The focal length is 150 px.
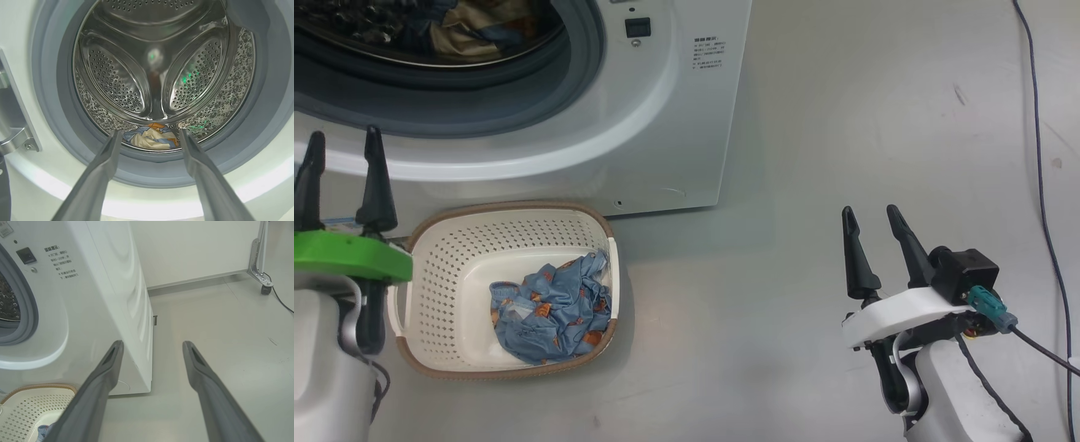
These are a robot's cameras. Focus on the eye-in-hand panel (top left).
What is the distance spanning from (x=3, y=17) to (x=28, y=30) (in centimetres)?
2.2

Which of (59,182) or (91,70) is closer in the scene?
(59,182)

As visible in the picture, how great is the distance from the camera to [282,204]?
297 mm

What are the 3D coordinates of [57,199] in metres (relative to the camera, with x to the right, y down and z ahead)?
(-0.142, 0.141, 0.229)

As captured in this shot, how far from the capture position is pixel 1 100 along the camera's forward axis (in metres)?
0.162

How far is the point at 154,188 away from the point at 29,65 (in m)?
0.254

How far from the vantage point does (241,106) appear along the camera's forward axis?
10.38 inches

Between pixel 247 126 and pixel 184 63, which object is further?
pixel 184 63

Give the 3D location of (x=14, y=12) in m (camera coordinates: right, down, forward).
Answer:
(-0.114, -0.085, 0.128)

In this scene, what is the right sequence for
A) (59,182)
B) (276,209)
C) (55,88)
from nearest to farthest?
1. (55,88)
2. (59,182)
3. (276,209)

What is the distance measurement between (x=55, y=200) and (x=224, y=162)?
280 millimetres

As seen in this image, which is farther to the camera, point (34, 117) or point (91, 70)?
point (91, 70)

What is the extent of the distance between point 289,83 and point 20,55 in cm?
30.0

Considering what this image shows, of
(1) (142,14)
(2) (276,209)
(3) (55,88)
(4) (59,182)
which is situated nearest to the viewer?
(3) (55,88)

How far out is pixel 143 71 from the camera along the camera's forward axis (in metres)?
0.500

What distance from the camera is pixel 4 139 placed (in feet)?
0.546

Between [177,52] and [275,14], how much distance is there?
33.0 centimetres

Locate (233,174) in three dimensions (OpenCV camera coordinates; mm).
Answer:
(154, 112, 260)

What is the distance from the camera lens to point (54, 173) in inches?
8.75

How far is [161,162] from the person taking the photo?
0.283 m

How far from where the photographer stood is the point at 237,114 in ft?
0.894

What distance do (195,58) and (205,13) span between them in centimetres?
12.0

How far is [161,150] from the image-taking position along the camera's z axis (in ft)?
1.069
